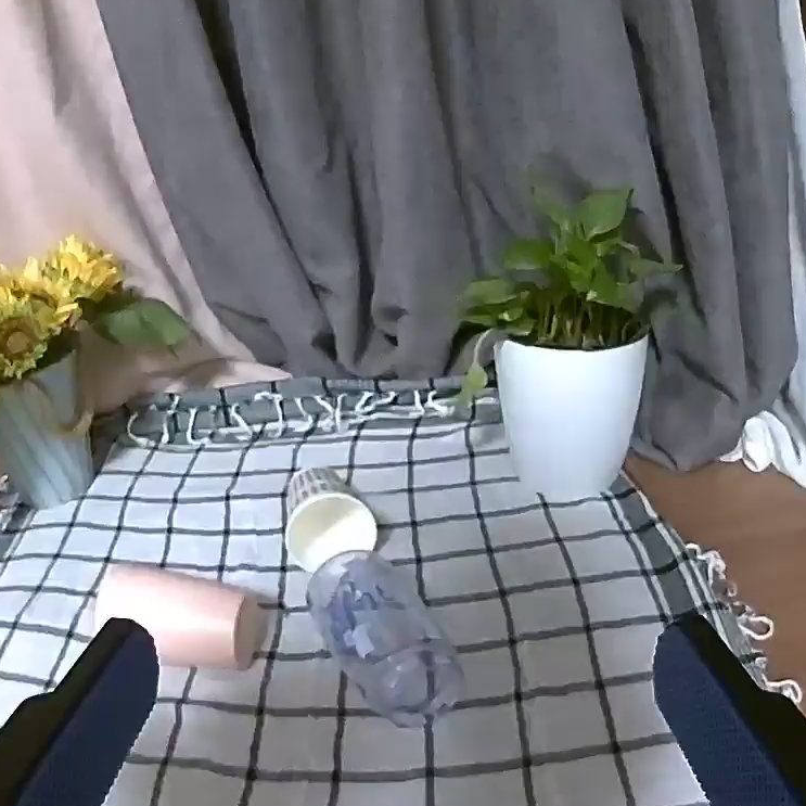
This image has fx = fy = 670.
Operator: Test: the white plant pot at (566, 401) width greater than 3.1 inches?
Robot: yep
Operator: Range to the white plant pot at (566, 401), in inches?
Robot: Close to 21.8 inches.
